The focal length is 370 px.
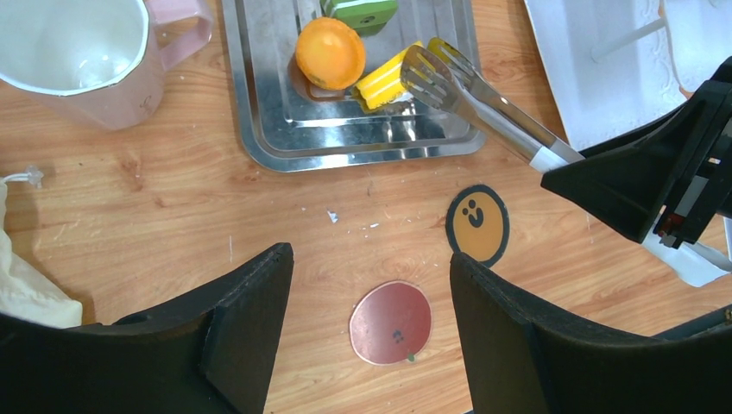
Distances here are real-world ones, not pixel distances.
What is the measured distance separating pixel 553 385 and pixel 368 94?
31.7 cm

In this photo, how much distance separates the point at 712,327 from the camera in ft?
1.832

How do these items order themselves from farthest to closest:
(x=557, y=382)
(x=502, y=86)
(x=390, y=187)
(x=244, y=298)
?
1. (x=502, y=86)
2. (x=390, y=187)
3. (x=244, y=298)
4. (x=557, y=382)

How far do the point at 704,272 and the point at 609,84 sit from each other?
336 mm

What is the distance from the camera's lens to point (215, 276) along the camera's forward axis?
1.016 ft

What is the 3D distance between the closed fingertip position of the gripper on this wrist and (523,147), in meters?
0.195

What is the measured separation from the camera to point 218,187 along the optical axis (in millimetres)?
314

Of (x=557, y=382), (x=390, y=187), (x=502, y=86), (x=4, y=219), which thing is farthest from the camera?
(x=502, y=86)

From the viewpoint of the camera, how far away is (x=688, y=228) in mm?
217

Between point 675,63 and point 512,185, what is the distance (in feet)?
0.588

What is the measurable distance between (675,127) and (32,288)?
411 millimetres

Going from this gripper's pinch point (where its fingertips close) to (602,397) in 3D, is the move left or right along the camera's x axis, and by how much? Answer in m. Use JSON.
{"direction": "right", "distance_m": 0.035}

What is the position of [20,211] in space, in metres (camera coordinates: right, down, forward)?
(-0.254, 0.001, 0.265)

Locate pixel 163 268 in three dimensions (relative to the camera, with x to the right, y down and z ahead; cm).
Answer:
(-16.7, 4.6, 29.6)

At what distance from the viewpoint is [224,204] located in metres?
0.315

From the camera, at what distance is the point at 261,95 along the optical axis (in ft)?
1.082

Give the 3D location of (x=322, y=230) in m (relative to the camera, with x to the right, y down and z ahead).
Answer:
(-0.046, 0.018, 0.345)

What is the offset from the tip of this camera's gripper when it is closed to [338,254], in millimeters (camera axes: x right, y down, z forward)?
(-31, 23, 200)

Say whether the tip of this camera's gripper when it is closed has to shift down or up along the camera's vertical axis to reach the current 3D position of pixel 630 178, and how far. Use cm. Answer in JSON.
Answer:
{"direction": "up", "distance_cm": 3.9}

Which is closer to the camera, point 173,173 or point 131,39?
point 131,39

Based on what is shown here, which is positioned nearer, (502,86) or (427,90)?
(427,90)

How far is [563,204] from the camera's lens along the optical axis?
45.5 cm

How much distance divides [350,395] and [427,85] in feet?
0.944

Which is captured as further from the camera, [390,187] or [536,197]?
[536,197]

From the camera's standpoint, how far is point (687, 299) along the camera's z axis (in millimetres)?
534

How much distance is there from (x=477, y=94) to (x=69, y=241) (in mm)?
333

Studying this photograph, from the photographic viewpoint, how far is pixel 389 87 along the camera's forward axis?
0.345 m
